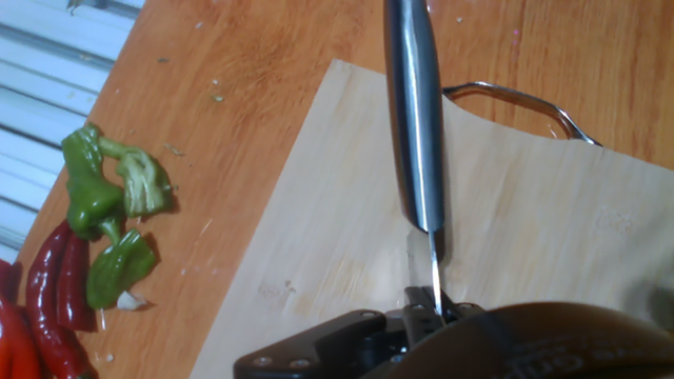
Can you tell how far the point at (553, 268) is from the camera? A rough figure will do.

11 in or so.

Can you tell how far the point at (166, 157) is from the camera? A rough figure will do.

13 in or so.

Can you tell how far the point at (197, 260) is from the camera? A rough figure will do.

12 in or so.

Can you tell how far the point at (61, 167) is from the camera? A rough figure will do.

13 in or so.

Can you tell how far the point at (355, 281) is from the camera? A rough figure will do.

11 in or so.

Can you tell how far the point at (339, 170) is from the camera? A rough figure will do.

12 in or so.

